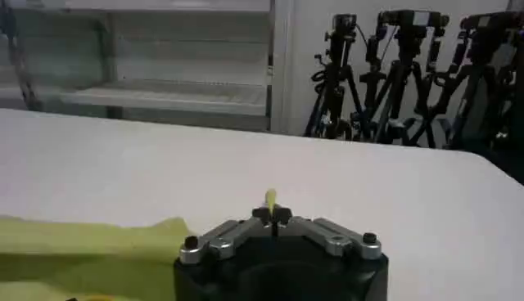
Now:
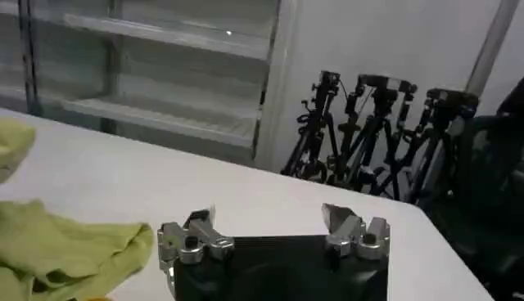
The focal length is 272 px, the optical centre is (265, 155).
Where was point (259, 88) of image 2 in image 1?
[266, 49]
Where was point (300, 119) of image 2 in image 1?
[314, 78]
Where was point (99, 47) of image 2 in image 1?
[89, 30]
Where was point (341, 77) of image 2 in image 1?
[357, 20]
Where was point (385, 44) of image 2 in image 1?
out of view
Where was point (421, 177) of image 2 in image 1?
[460, 122]
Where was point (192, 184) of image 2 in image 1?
[201, 161]
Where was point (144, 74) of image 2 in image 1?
[141, 54]
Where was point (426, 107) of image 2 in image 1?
[460, 41]
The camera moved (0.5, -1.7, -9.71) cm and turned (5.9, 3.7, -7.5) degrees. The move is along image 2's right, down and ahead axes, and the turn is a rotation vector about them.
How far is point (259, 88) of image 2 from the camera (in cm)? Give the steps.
Same point in image 1: (266, 49)
Lens distortion: small
Without the rotation = (266, 49) rotated by (-5.9, -3.7, 7.5) degrees = (260, 80)
Shift in y = 80 - 88 = -8 px, too small to triangulate
Depth by eye ≈ 143.2 cm
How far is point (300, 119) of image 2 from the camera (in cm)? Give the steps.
Same point in image 1: (314, 78)
Lens distortion: small
Without the rotation = (314, 78) rotated by (-5.9, -3.7, 7.5) degrees = (303, 114)
Shift in y = 114 - 119 = -5 px, too small to triangulate
Depth by eye ≈ 137.7 cm
